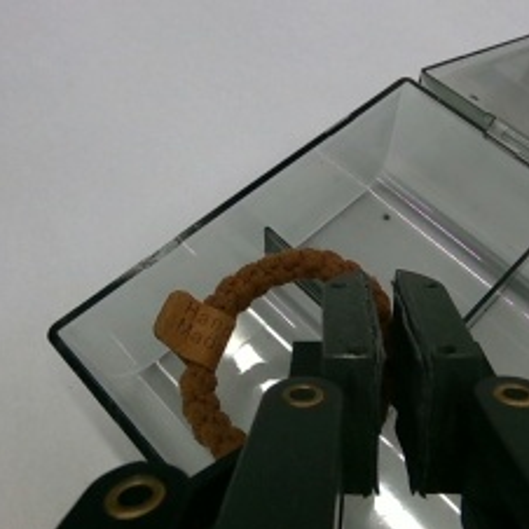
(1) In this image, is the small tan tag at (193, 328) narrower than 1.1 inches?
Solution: Yes.
